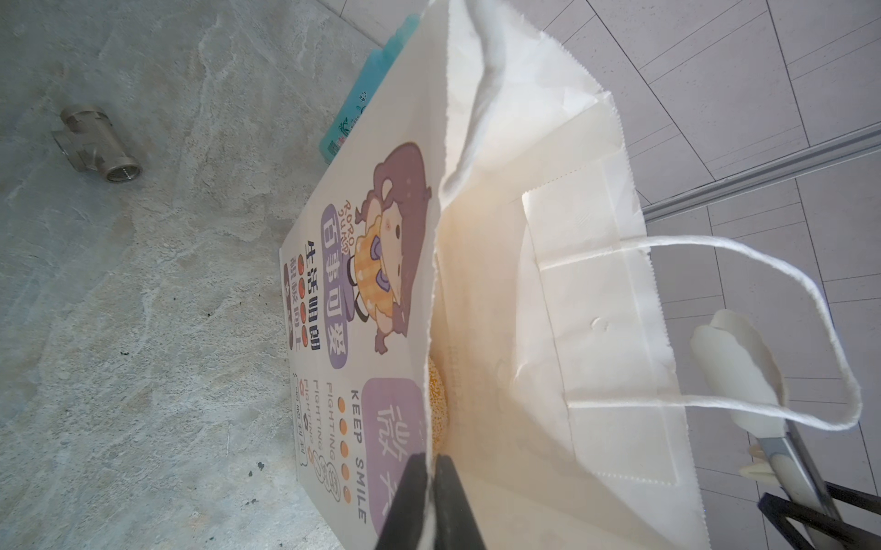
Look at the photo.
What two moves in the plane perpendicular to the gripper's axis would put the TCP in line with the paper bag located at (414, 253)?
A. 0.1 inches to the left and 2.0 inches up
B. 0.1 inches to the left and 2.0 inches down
A.
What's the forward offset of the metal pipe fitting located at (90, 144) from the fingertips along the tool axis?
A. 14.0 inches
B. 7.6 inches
B.
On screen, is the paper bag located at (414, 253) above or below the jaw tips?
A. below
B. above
B.
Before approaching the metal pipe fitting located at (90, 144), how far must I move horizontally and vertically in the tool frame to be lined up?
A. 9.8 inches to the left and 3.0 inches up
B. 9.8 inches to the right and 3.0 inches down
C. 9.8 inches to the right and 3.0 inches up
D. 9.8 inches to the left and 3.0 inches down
A.
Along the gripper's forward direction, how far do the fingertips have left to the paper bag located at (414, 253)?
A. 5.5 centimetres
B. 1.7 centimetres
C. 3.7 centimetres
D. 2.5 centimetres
C.
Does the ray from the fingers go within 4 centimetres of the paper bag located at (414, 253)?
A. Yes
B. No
B.
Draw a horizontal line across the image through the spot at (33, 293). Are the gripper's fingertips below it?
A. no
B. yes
B.
